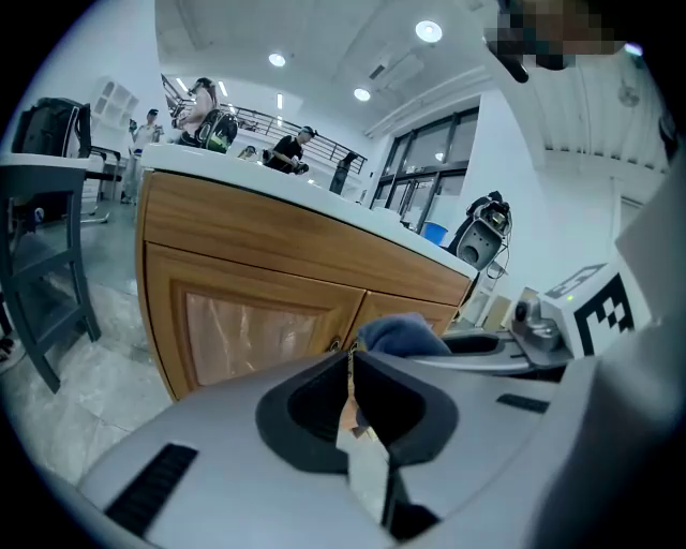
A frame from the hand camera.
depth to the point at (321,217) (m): 0.16
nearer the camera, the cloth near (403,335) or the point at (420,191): cloth near (403,335)
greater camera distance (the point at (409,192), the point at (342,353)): point at (409,192)
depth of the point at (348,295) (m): 0.21
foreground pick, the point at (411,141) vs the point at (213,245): point at (213,245)
